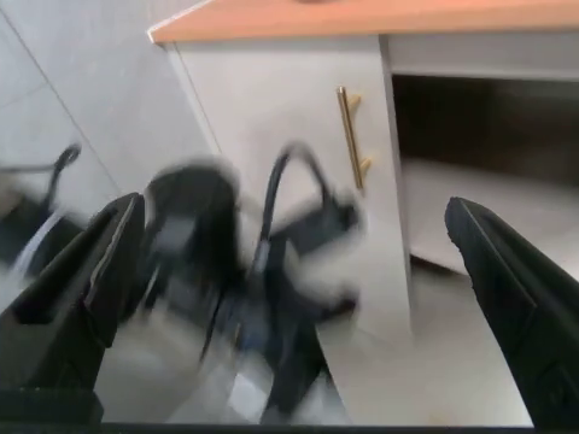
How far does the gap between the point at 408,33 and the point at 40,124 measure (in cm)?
52.8

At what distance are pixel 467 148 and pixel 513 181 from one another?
0.407 feet

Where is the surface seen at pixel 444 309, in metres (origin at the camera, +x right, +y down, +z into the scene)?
(0.321, 0.191, 0.831)

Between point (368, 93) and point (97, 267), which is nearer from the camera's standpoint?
point (97, 267)

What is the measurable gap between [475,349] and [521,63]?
587 mm

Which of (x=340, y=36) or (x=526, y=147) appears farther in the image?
(x=526, y=147)

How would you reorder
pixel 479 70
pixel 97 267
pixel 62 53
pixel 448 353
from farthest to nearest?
pixel 448 353
pixel 62 53
pixel 479 70
pixel 97 267

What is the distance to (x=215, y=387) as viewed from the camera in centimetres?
102.5

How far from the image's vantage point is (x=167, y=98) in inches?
27.40

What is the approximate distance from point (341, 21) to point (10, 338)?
42.6cm

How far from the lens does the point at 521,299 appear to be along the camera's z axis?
89 mm

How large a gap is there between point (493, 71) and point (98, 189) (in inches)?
24.09

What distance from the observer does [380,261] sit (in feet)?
2.218

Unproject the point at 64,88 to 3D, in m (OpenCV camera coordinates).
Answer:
(-0.340, -0.195, 0.577)

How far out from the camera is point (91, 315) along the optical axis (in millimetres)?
78

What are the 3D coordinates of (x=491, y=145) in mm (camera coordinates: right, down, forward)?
(397, -141, 790)

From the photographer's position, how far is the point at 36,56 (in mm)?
539

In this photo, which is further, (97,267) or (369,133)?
(369,133)

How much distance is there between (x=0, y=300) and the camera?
0.637 m

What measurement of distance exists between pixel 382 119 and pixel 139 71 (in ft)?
1.384

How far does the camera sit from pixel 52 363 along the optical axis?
66mm

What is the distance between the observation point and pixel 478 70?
369 millimetres

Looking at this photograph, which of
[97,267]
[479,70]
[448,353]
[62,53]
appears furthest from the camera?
[448,353]
